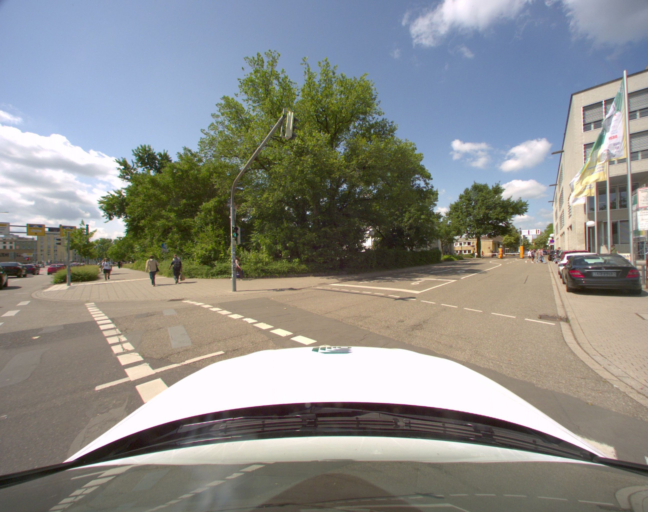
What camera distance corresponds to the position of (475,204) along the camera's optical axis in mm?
60090

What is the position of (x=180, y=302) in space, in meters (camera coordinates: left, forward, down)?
(5.58, 9.13, 1.77)

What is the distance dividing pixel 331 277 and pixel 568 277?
1226cm

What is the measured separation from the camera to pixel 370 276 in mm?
18109

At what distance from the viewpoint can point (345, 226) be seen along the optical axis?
19920 mm

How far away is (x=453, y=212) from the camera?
6021cm

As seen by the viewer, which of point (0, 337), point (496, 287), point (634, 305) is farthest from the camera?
point (496, 287)

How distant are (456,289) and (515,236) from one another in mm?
89062

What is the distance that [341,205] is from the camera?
69.5 ft

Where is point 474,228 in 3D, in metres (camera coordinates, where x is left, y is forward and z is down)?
(-33.82, 56.21, -5.87)

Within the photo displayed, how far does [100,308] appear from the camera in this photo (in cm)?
831

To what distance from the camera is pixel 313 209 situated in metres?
20.2

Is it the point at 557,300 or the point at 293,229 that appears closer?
the point at 557,300

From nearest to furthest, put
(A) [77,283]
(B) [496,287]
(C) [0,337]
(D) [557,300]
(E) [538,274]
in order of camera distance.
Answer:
(C) [0,337] → (D) [557,300] → (B) [496,287] → (E) [538,274] → (A) [77,283]

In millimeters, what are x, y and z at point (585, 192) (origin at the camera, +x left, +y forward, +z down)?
(-21307, 20086, -5079)

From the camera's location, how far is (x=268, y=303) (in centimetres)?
806

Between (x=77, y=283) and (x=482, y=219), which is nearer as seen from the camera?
(x=77, y=283)

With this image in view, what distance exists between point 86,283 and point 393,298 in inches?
850

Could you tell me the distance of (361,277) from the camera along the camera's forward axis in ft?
57.8

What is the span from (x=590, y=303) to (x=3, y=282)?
28.1 m

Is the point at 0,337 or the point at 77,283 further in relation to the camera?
the point at 77,283

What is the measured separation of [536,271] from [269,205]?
20.1m

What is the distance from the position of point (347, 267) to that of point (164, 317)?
49.6ft
